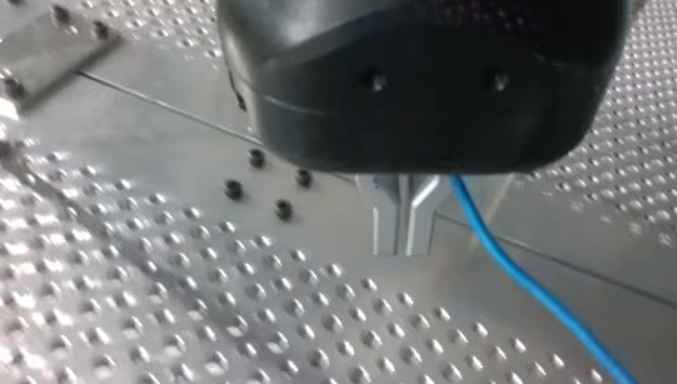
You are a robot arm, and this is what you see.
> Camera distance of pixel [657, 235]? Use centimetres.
35.6 cm
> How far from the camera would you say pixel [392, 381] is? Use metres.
0.250 m
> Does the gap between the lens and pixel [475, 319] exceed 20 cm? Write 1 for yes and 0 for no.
1
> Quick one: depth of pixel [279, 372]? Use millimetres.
242 mm
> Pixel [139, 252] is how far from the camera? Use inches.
10.8 in
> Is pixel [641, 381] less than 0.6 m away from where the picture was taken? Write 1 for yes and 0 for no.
1
